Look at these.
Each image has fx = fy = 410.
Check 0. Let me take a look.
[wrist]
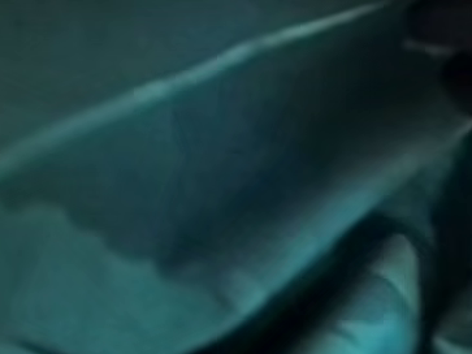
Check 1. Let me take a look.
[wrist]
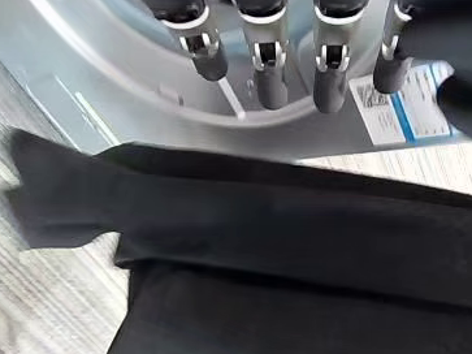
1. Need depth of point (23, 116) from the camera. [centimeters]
59.3 cm
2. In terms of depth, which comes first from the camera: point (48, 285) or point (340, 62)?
point (340, 62)
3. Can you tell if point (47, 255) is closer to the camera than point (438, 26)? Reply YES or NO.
NO
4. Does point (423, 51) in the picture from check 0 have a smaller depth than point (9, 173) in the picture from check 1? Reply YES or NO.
YES
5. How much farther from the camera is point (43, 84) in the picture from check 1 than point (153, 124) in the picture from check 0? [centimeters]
47.7 cm
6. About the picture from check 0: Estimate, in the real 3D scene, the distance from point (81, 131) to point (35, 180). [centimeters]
1.3 cm
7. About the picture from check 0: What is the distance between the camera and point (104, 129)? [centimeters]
9.7 cm
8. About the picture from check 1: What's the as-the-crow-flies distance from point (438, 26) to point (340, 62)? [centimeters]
9.8 cm
